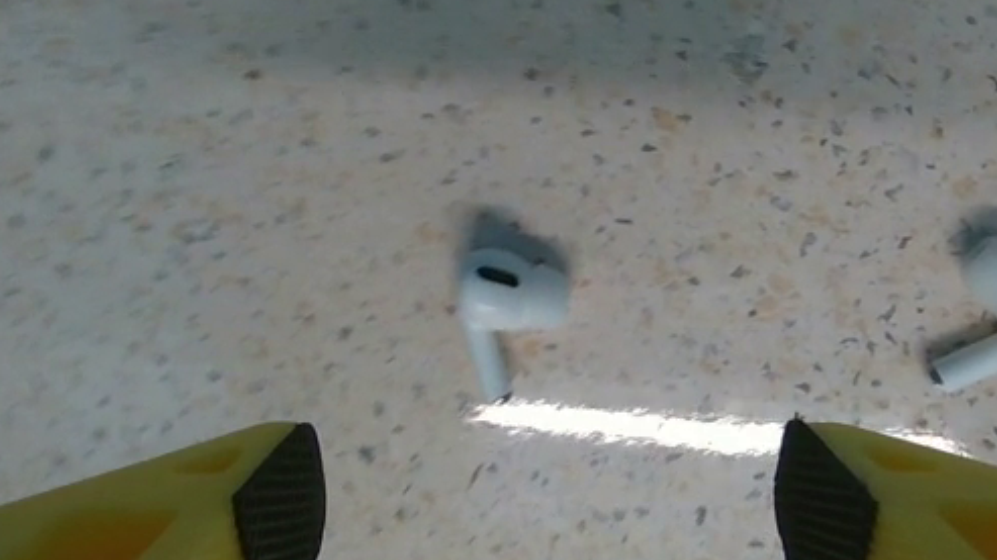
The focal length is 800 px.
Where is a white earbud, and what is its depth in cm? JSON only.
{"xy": [506, 292], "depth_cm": 14.7}
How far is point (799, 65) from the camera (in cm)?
14.3
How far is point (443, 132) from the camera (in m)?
0.156
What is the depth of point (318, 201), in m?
0.164
